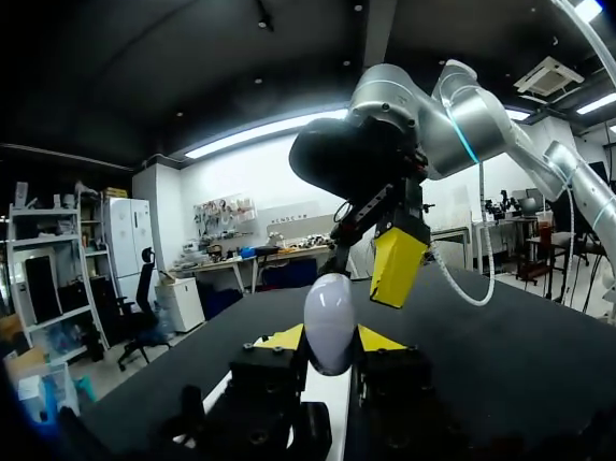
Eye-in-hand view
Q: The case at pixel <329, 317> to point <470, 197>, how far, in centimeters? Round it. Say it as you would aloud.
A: Three hundred forty-nine centimetres
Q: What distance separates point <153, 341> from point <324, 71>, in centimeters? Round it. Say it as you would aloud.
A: Four hundred six centimetres
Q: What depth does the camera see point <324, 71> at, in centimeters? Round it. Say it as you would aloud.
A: Two hundred seventy-one centimetres
